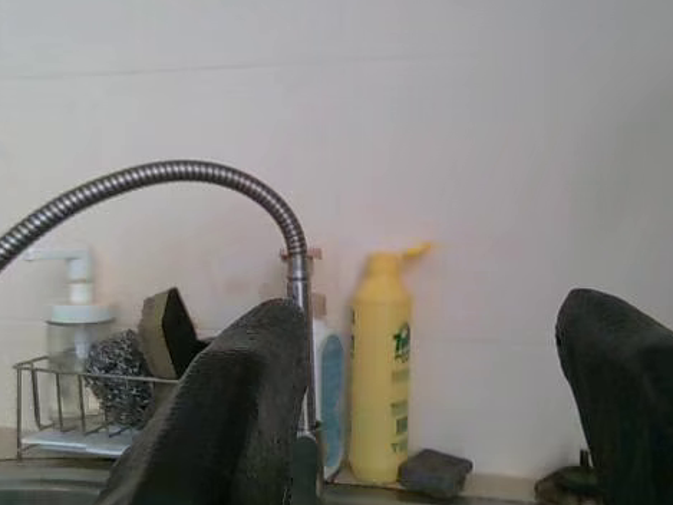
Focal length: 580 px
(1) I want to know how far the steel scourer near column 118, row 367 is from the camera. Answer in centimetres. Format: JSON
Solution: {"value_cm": 51.8}
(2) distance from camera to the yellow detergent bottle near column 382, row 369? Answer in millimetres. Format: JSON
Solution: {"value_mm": 481}
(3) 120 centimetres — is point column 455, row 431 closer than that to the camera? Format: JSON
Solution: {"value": true}
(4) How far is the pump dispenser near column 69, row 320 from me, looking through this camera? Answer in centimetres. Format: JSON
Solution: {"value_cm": 54.4}
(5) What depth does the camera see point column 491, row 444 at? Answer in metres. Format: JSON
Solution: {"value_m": 0.491}
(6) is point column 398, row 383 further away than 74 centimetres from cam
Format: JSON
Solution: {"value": false}
